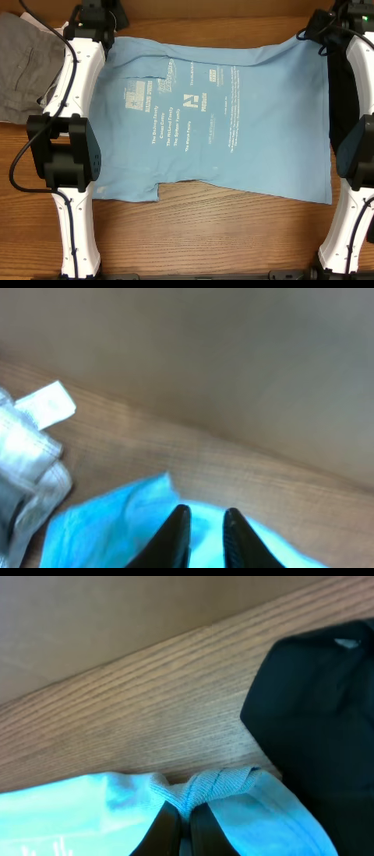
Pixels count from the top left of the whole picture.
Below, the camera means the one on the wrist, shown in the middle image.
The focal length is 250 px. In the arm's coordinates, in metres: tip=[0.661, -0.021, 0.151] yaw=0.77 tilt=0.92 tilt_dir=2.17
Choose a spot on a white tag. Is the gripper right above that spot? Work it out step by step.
White tag: at (45, 404)
Spot straight below the gripper: (169, 536)
Error right in the image ≈ -0.132 m
Error up in the image ≈ 0.118 m
Image right, in the arm's axes = (cos(yaw), sin(yaw)) = (cos(0.77), sin(0.77)) = (0.718, 0.696)
Image up, in the arm's axes = (-sin(yaw), cos(yaw)) = (-0.696, 0.718)
Move = error right * image right + error up * image up = -0.132 * (0.718, 0.696) + 0.118 * (-0.696, 0.718) = (-0.177, -0.007) m
Goal = tip + move = (0.661, -0.021) + (-0.177, -0.007) = (0.484, -0.028) m
Distance to move = sqrt((-0.177)^2 + (-0.007)^2) = 0.177 m
Lined up (within 0.02 m)? 0.177 >= 0.02, so no
